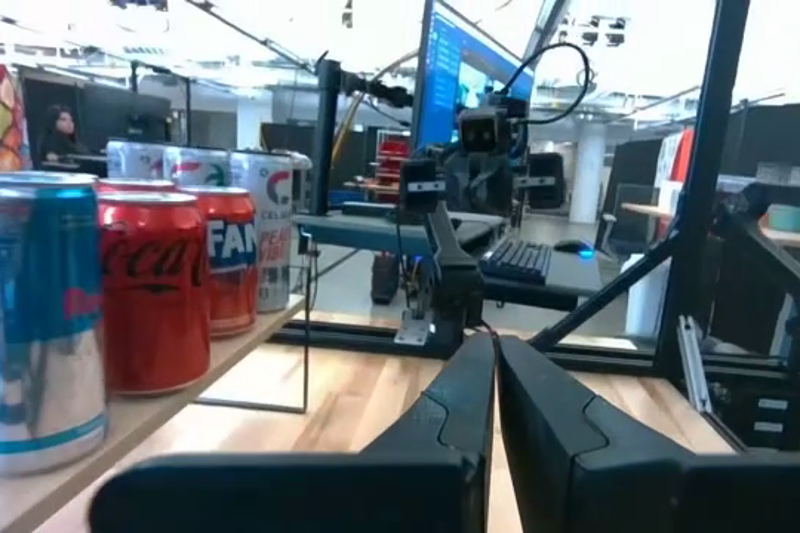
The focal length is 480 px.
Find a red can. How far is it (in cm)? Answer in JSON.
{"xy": [153, 224], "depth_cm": 27.3}
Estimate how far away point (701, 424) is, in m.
0.635
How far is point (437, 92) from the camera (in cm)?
109.4
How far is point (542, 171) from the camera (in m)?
0.538
